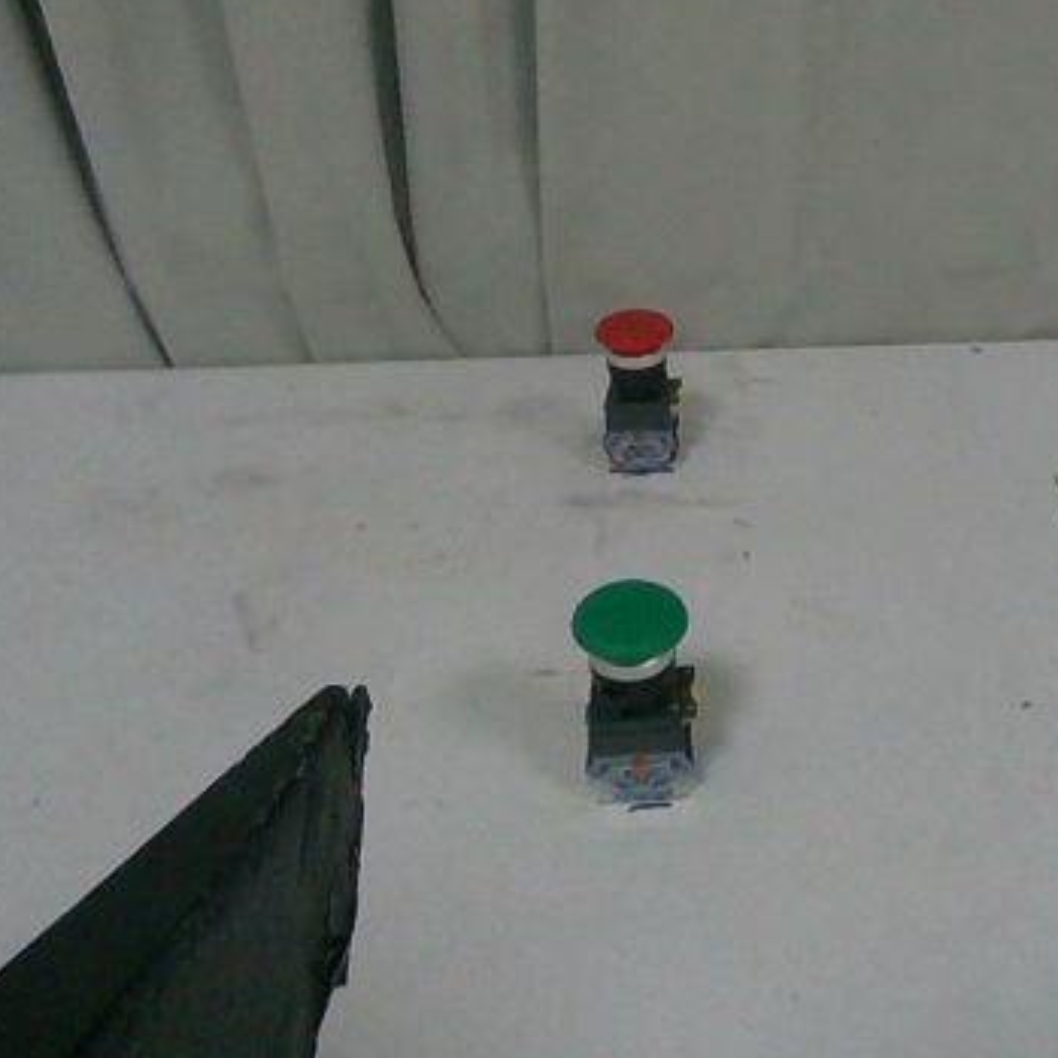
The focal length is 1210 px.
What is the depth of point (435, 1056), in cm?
34.7
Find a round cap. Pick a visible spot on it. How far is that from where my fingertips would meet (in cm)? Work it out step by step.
Where the fingertips would meet: pixel (806, 692), depth ≈ 10.0 cm
Round cap: pixel (632, 626), depth ≈ 39.3 cm
Forward = object depth - fingertip depth = 39.3 - 10.0 = 29.3 cm
Right of the fingertips ≈ -3.4 cm
Down from the fingertips ≈ 4.4 cm
Distance = √(forward² + right² + down²) = √(29.3² + (-3.4)² + 4.4²) = 29.8 cm
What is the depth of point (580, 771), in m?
0.439
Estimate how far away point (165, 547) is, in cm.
56.7
